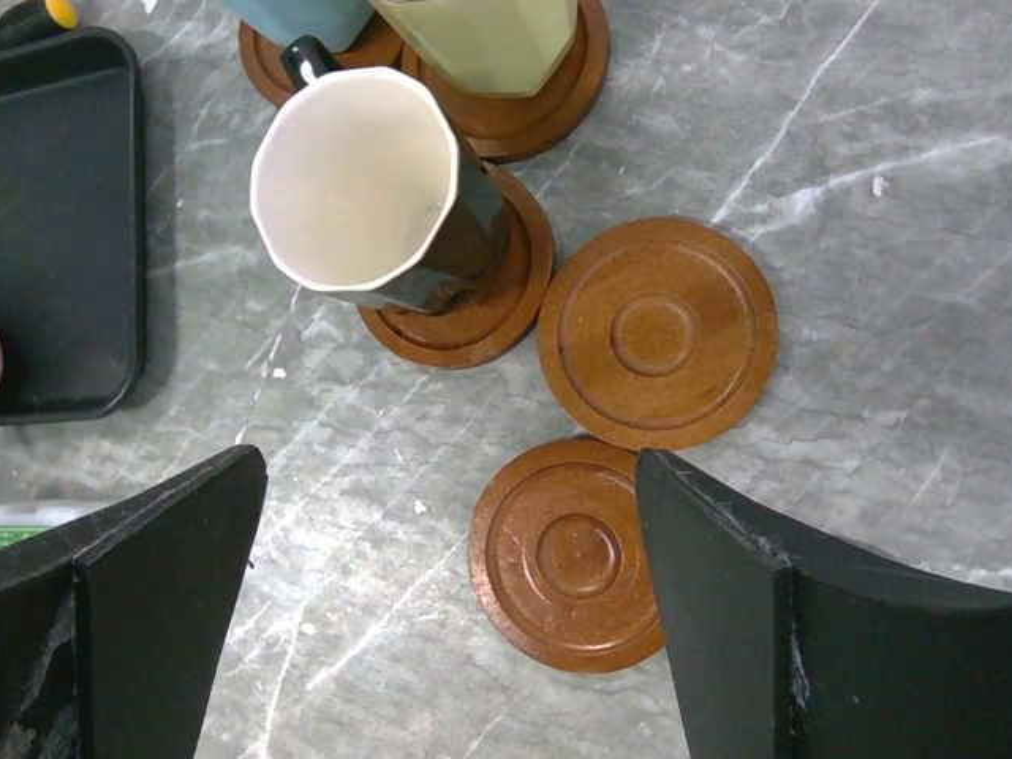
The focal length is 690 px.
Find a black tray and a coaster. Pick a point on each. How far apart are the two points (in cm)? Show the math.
Black tray: at (0, 138), depth ~ 46.6 cm
Coaster: at (657, 323), depth ~ 32.5 cm
Offset across the image ~ 43.5 cm
Depth offset = 46.6 - 32.5 = 14.1 cm
Distance = sqrt(offset across the image**2 + depth offset**2) = sqrt(43.5**2 + 14.1**2) = 45.7 cm
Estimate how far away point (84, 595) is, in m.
0.08
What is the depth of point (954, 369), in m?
0.29
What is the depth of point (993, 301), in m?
0.29
